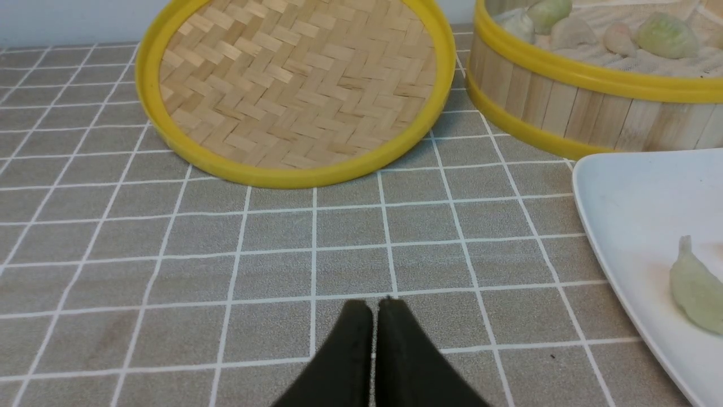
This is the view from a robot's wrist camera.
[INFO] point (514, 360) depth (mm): 262
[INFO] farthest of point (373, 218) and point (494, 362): point (373, 218)
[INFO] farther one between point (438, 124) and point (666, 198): point (438, 124)
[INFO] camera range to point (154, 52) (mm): 394
